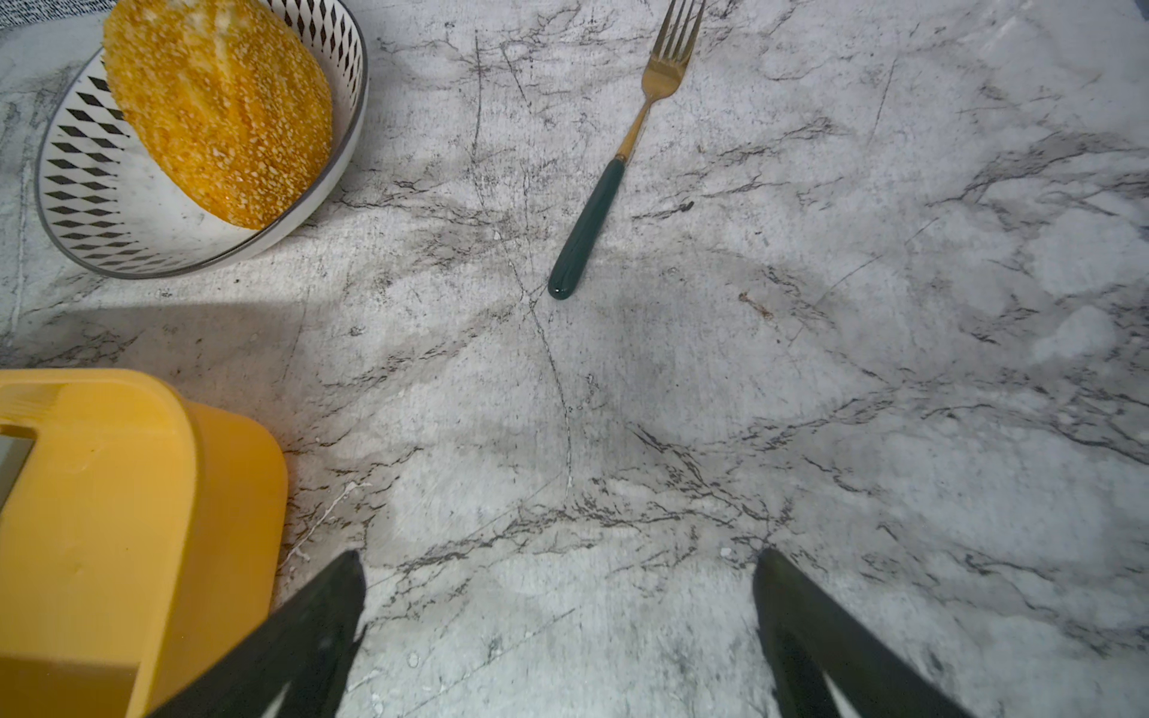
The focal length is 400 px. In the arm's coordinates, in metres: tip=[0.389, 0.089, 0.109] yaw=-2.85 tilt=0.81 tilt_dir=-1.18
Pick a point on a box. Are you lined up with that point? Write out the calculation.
Box: pixel (124, 498)
Going straight down, the gripper lands at: (584, 542)
Error right in the image ≈ -0.242 m
Error up in the image ≈ 0.016 m
Image right, in the arm's axes = (cos(yaw), sin(yaw)) = (cos(-2.85), sin(-2.85)) = (-0.958, -0.287)
Image up, in the arm's axes = (-sin(yaw), cos(yaw)) = (0.287, -0.958)
Move = error right × image right + error up × image up = -0.242 × (-0.958, -0.287) + 0.016 × (0.287, -0.958) = (0.236, 0.054) m
New position = tip + move = (0.389, 0.089) + (0.236, 0.054) = (0.625, 0.143) m
Distance to move = √(0.236² + 0.054²) = 0.242 m
Lined up (within 0.02 m)? 0.242 ≥ 0.02, so no
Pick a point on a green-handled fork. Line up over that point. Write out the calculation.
Green-handled fork: pixel (596, 206)
Going straight down, the gripper lands at: (584, 542)
Error right in the image ≈ 0.010 m
Error up in the image ≈ 0.161 m
Image right, in the arm's axes = (cos(yaw), sin(yaw)) = (cos(-2.85), sin(-2.85)) = (-0.958, -0.287)
Image up, in the arm's axes = (-sin(yaw), cos(yaw)) = (0.287, -0.958)
Move = error right × image right + error up × image up = 0.010 × (-0.958, -0.287) + 0.161 × (0.287, -0.958) = (0.037, -0.157) m
New position = tip + move = (0.389, 0.089) + (0.037, -0.157) = (0.426, -0.068) m
Distance to move = √(0.037² + (-0.157)²) = 0.161 m
Already lined up (within 0.02 m)? 0.161 ≥ 0.02, so no
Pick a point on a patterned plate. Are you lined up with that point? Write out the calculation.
Patterned plate: pixel (94, 206)
Going straight down, the gripper lands at: (584, 542)
Error right in the image ≈ -0.299 m
Error up in the image ≈ 0.174 m
Image right, in the arm's axes = (cos(yaw), sin(yaw)) = (cos(-2.85), sin(-2.85)) = (-0.958, -0.287)
Image up, in the arm's axes = (-sin(yaw), cos(yaw)) = (0.287, -0.958)
Move = error right × image right + error up × image up = -0.299 × (-0.958, -0.287) + 0.174 × (0.287, -0.958) = (0.336, -0.081) m
New position = tip + move = (0.389, 0.089) + (0.336, -0.081) = (0.725, 0.008) m
Distance to move = √(0.336² + (-0.081)²) = 0.346 m
Lined up (within 0.02 m)? 0.346 ≥ 0.02, so no
